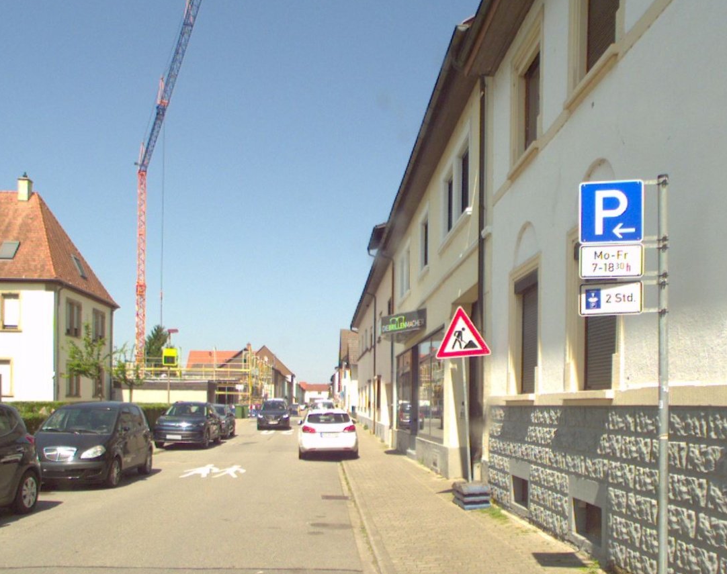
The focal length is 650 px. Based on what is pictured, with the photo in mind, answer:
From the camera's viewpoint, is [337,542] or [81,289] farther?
[81,289]

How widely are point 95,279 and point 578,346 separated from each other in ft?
135

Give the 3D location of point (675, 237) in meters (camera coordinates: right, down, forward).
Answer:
(2.33, -0.33, 5.05)

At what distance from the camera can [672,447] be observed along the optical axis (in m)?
4.72

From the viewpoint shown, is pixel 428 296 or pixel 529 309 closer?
pixel 529 309

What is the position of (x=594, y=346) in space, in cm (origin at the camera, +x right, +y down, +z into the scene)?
(234, 63, 667)

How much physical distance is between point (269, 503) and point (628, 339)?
6.51m

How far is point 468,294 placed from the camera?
40.6 ft

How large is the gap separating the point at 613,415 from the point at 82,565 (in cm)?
510

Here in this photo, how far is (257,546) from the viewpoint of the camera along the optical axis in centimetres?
677

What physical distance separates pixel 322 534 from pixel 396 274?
17.3 metres

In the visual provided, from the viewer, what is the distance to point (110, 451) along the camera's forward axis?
469 inches

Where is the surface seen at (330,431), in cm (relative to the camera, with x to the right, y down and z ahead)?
(-95, 413, 1837)

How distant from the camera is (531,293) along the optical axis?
877 centimetres

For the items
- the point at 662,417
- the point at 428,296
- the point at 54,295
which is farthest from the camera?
the point at 54,295

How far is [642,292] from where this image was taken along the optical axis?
5.14 metres

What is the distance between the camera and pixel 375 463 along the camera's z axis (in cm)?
1692

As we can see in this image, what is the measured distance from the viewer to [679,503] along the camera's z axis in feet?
15.0

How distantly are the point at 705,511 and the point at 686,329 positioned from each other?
1301 millimetres

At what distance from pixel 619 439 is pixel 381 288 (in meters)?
24.7

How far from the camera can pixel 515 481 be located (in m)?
8.61

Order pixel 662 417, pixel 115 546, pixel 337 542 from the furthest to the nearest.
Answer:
pixel 337 542
pixel 115 546
pixel 662 417
